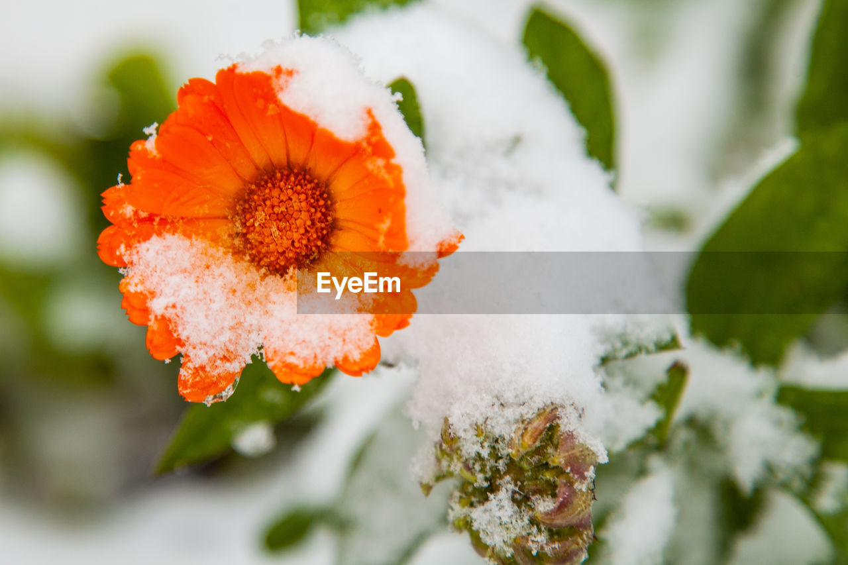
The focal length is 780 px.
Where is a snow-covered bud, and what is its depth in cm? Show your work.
Pixel: (521, 490)
Edges: (441, 440), (593, 536)
Span in pixels = √((593 − 441)² + (536 − 440)²) = 180 px
Real span ≈ 2.7 cm
Depth = focal length × real span ÷ span in pixels = 780 × 2.7 ÷ 180 = 11.7 cm
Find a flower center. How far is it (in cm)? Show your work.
Pixel: (284, 220)
Edges: (260, 266), (308, 174)
Span in pixels = √((308 − 260)² + (266 − 174)²) = 104 px
Real span ≈ 1.8 cm
Depth = focal length × real span ÷ span in pixels = 780 × 1.8 ÷ 104 = 13.5 cm
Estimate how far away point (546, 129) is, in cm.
15.8
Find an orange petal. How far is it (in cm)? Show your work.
Pixel: (176, 196)
Edges: (128, 185), (233, 207)
Span in pixels = √((233 − 128)² + (207 − 185)²) = 107 px
Real span ≈ 1.7 cm
Depth = focal length × real span ÷ span in pixels = 780 × 1.7 ÷ 107 = 12.4 cm
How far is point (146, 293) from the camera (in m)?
0.115
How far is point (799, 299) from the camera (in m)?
0.174
